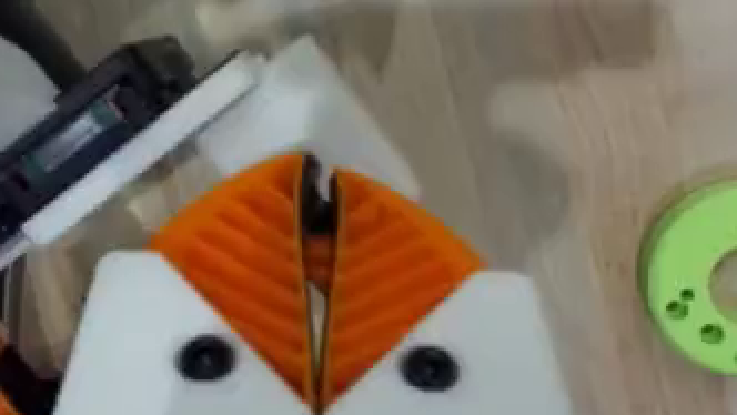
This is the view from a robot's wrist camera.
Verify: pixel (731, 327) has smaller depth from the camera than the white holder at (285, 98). Nope.
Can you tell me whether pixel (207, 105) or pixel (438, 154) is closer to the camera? Pixel (207, 105).
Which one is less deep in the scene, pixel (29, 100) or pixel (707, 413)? Pixel (29, 100).
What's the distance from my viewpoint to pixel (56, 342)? Roughly 41.9cm.
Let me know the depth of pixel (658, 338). Roughly 40.9cm.
